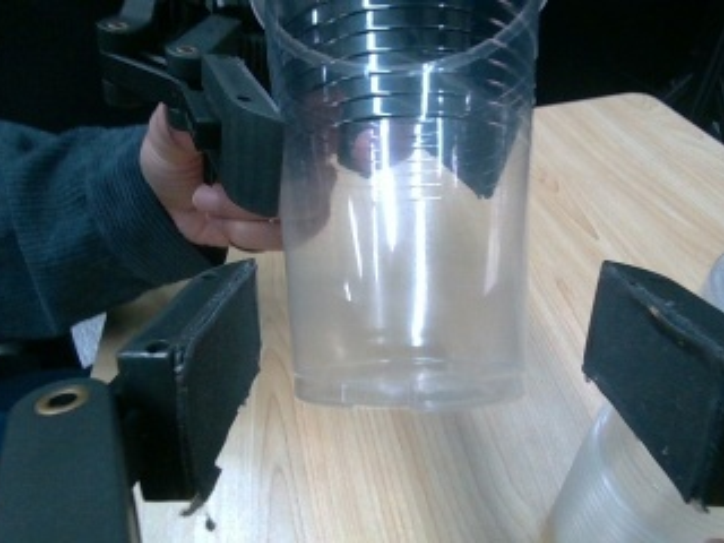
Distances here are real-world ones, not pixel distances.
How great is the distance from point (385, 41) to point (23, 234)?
0.257 m

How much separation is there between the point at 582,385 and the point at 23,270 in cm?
35.1

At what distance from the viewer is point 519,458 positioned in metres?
0.279

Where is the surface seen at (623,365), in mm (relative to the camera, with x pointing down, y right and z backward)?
(18, 51, -94)

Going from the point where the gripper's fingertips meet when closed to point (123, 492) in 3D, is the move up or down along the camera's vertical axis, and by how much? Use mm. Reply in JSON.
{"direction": "down", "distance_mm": 17}

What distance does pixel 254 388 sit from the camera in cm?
32.8

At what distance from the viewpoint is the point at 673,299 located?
86mm

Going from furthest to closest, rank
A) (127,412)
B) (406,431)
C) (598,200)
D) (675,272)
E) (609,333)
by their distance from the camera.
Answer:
1. (598,200)
2. (675,272)
3. (406,431)
4. (609,333)
5. (127,412)

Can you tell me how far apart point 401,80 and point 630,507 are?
16.4 cm

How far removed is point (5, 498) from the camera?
5.2 cm

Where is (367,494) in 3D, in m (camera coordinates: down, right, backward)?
(0.123, 0.003, -0.272)

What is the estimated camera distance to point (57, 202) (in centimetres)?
28.3

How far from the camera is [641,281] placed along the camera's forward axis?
93mm

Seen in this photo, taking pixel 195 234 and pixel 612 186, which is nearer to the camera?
pixel 195 234

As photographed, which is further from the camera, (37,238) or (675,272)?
(675,272)

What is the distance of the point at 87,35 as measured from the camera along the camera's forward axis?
2.981 feet

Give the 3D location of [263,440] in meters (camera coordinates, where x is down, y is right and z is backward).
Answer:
(0.103, -0.060, -0.301)

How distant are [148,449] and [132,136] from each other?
23.8 centimetres

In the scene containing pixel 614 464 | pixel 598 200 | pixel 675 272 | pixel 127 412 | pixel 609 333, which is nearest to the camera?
pixel 127 412

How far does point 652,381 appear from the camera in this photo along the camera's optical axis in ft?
0.279

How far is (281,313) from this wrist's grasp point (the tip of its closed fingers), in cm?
27.5

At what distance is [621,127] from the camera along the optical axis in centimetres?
53.2

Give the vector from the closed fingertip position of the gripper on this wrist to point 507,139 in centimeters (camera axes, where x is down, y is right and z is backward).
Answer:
(-4.1, 2.6, -1.4)

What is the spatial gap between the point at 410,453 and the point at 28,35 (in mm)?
1004

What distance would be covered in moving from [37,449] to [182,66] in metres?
0.106

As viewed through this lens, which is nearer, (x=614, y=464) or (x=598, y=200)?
(x=614, y=464)

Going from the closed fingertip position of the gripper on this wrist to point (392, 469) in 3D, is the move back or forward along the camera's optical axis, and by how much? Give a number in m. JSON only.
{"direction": "forward", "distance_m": 0.169}
